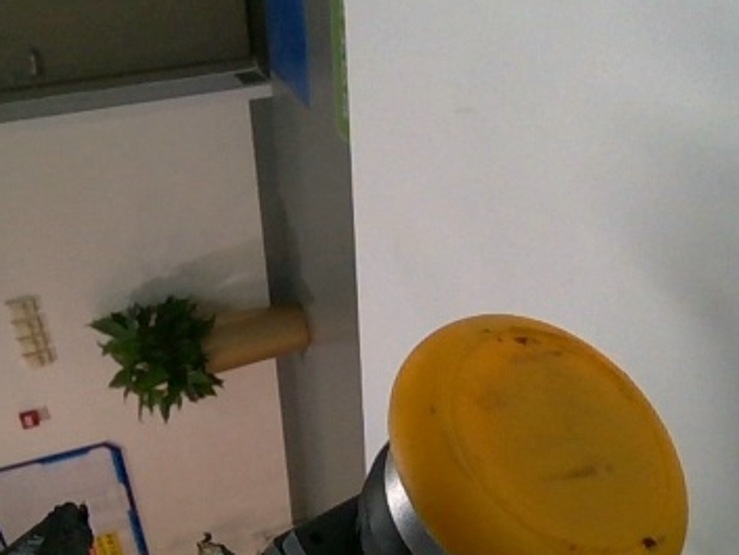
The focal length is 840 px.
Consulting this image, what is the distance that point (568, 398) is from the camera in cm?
9.5

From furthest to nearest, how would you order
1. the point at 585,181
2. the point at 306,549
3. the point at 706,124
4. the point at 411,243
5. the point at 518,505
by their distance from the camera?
the point at 411,243, the point at 585,181, the point at 706,124, the point at 306,549, the point at 518,505

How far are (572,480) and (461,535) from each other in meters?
0.014

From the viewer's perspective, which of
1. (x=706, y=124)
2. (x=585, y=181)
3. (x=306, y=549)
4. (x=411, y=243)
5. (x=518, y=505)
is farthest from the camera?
(x=411, y=243)

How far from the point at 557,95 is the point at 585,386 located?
0.167 m

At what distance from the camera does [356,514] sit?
118 mm

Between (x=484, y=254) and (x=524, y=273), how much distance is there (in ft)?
0.099

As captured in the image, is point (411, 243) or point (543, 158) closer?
point (543, 158)

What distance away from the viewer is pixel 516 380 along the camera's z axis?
9.4 cm

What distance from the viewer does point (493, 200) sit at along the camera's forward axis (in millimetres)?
300

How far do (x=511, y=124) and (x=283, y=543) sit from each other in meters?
0.192

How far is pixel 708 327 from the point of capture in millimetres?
204

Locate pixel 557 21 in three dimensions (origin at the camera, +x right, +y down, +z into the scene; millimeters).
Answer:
(53, -72, 241)

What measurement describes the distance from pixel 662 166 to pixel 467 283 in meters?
0.134

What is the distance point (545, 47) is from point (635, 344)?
0.090 meters

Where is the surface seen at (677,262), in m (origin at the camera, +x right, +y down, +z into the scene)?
(0.077, -0.003, 0.211)

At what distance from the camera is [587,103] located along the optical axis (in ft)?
0.772

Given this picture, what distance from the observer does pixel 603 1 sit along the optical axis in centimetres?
22.0

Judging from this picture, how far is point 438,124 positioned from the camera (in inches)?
13.09

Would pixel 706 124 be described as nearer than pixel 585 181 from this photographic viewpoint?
Yes

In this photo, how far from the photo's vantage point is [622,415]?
0.317 ft

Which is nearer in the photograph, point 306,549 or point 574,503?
point 574,503

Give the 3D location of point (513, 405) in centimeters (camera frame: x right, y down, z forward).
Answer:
(1.6, 1.4, 9.2)
